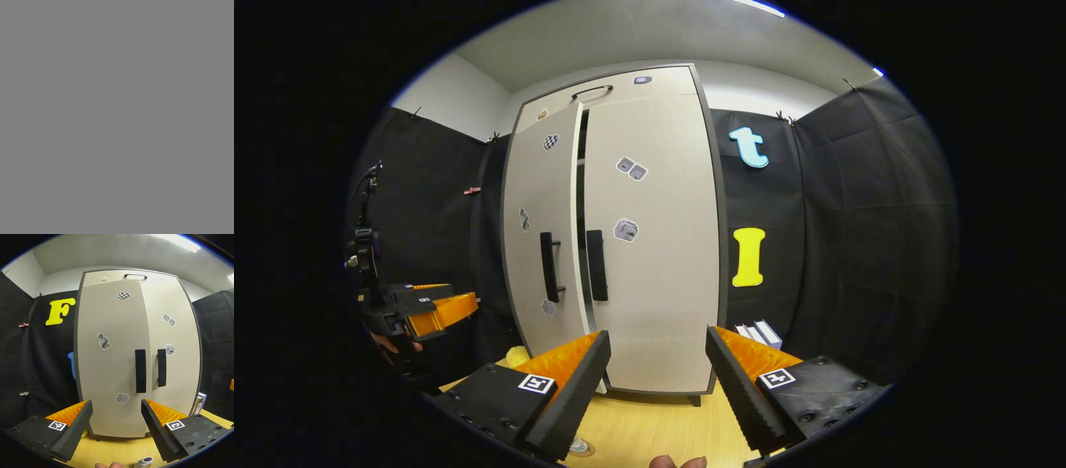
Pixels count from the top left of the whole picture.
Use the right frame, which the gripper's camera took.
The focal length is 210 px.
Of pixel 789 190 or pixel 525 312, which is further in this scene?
pixel 789 190

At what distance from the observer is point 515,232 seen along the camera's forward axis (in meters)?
0.38

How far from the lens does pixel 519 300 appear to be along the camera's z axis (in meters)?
0.41

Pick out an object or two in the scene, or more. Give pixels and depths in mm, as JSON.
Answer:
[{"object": "cabinet", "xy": [650, 84], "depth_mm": 382}]

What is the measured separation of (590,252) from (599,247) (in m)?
0.02

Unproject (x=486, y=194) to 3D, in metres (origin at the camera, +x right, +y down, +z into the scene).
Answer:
(-0.935, -0.279, 0.872)

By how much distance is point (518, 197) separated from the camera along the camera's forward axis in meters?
0.36

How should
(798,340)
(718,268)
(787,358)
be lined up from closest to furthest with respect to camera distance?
(787,358)
(718,268)
(798,340)

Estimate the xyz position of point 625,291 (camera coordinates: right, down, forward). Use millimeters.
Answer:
(-49, 111, 376)

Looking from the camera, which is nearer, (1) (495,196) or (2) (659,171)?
(2) (659,171)

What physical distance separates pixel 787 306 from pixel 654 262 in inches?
36.80

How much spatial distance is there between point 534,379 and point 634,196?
34.4 centimetres

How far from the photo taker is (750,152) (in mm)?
902

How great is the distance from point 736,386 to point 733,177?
3.268 feet

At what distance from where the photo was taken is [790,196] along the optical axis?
871 mm

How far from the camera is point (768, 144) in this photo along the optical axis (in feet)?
2.95

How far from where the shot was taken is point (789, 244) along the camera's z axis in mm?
869

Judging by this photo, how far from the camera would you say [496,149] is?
2.884 ft
